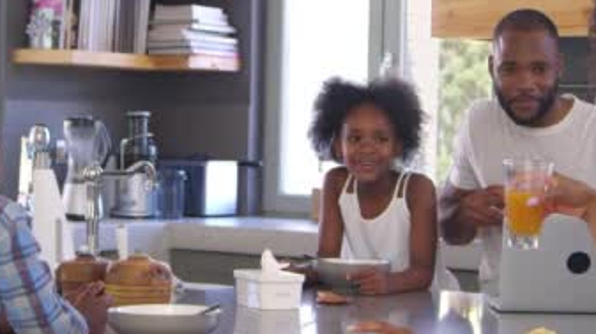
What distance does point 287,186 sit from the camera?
6.11 meters

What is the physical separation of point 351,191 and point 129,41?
2.04 metres

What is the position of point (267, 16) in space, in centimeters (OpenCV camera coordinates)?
(-11, -58, 609)

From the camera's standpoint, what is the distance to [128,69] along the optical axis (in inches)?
245

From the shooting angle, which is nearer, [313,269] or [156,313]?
[156,313]

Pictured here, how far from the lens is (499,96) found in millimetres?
3848

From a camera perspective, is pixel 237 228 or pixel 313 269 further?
pixel 237 228

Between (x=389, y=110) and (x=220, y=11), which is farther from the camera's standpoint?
(x=220, y=11)

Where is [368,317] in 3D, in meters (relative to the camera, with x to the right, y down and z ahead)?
(0.14, 0.30, 3.20)

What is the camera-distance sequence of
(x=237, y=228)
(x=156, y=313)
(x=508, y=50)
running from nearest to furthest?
(x=156, y=313)
(x=508, y=50)
(x=237, y=228)

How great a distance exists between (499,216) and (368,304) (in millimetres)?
412

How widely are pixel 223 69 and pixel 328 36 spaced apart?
416 millimetres

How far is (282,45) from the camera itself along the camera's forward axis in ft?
20.0

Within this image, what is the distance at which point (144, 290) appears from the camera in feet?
10.2

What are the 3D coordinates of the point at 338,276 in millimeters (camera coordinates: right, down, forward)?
(95, 256, 3697)

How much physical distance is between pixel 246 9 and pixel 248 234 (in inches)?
41.3

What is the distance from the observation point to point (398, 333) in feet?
7.69

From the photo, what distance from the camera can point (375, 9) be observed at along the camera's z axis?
583cm

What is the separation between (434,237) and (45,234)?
0.97 meters

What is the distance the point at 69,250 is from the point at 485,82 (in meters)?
2.48

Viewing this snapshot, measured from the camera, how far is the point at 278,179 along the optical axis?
6.11 meters

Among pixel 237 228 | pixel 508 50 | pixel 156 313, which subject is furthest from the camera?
pixel 237 228

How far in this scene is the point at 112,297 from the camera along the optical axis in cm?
305
